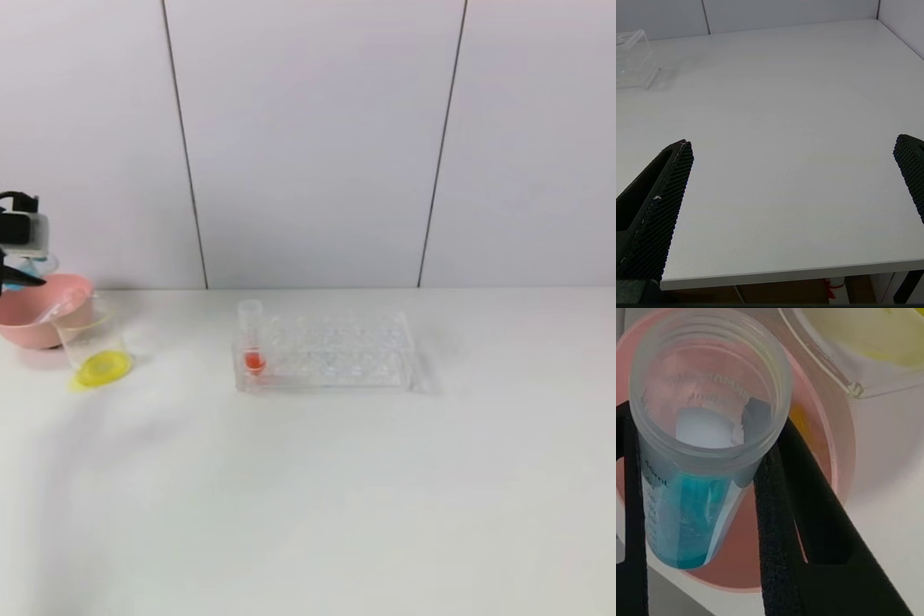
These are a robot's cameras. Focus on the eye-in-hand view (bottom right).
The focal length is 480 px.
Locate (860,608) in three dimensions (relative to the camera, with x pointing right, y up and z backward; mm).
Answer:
(13, -21, -76)

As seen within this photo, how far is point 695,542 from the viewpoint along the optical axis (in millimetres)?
144

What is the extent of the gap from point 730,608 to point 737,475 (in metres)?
0.284

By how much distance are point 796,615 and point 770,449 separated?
0.043 metres

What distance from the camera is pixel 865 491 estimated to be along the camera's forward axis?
0.937 ft

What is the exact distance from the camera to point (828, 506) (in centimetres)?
9.5

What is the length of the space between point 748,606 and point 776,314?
0.688ft

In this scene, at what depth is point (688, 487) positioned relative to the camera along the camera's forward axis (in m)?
0.114

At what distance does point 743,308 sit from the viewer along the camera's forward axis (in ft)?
0.945

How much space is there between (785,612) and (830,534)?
0.016 meters

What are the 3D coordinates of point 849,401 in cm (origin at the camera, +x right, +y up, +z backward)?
(4.1, 3.3, -27.4)

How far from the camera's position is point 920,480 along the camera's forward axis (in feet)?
0.879

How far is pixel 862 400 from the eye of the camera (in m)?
0.271

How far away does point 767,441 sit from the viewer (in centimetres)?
10.6

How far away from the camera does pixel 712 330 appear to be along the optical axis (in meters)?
0.111

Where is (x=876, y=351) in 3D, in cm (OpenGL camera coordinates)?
(5.2, 5.7, -25.9)

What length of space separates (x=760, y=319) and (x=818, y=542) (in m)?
0.217
